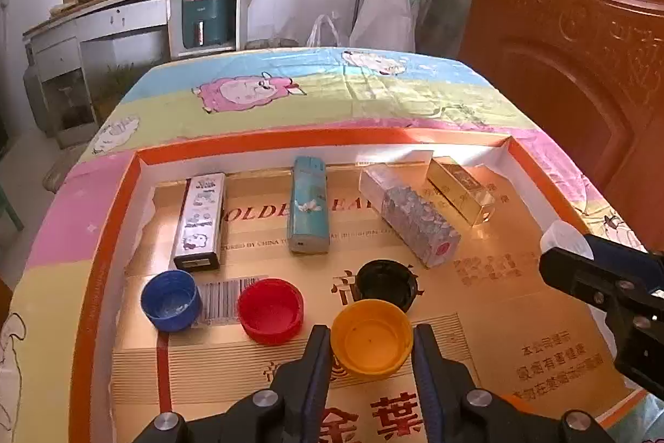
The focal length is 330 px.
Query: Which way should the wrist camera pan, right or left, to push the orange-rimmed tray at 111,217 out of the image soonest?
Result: Right.
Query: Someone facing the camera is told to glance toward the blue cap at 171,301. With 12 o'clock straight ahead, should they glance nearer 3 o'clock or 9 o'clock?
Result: 3 o'clock.
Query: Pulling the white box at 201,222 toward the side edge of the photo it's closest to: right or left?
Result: Left.
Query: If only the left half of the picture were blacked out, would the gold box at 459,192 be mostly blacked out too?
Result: No.
